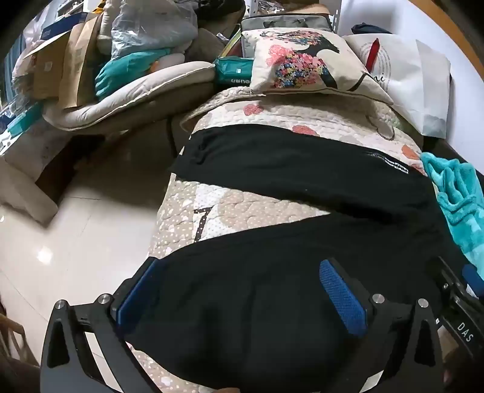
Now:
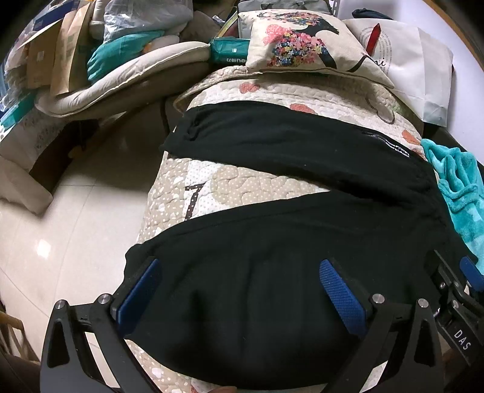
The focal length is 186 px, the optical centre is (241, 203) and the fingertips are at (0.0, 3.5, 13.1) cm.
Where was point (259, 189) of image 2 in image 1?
[264, 213]
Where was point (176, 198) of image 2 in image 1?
[186, 220]
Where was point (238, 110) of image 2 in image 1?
[243, 134]
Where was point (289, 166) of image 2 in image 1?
[292, 190]
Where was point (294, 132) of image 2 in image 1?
[297, 156]
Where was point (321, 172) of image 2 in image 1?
[322, 195]
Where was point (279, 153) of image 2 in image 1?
[282, 178]
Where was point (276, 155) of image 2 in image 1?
[279, 180]
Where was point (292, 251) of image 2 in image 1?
[293, 271]
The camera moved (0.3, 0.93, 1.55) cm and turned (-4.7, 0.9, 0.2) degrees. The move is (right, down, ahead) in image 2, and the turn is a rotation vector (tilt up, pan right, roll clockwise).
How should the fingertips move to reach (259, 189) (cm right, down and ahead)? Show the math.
In image 1: (264, 213)
Lens distortion: small
Without the rotation = (264, 213) rotated by (4.7, -0.9, -0.2) degrees = (261, 198)
Parallax in y = 198 - 189 = 9 px, too small to triangulate
Depth ~ 19.9 cm
Right of the camera = (x - centre x) * depth / focal length = (259 - 241) * 19.9 / 186 = 1.9 cm
Down from the camera = (y - centre y) * depth / focal length = (189 - 203) * 19.9 / 186 = -1.5 cm
Offset = (right, down, depth) - fingertips = (1.9, -1.5, 19.9) - (0.0, 3.5, 13.1) = (1.9, -5.0, 6.8) cm
Between the fingers? no
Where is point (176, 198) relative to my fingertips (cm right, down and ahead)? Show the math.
In image 1: (186, 220)
Lens distortion: small
Without the rotation = (186, 220) rotated by (4.7, -0.9, -0.2) degrees = (183, 205)
Parallax in x = 183 - 176 = 7 px, too small to triangulate
Depth ~ 20.6 cm
Right of the camera ~ -7.4 cm
Down from the camera ~ -0.6 cm
Offset = (right, down, depth) - fingertips = (-7.4, -0.6, 20.6) - (0.0, 3.5, 13.1) = (-7.4, -4.1, 7.5) cm
Between the fingers? no
